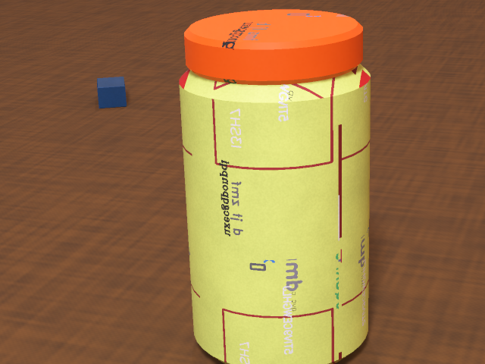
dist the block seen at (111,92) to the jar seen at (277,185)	42.7 cm
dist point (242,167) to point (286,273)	4.4 cm
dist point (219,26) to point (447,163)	28.3 cm
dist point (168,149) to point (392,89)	21.6 cm
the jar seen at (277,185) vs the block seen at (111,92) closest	The jar
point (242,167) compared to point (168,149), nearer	Point (242,167)
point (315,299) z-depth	36.7 cm
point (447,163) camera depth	61.0 cm
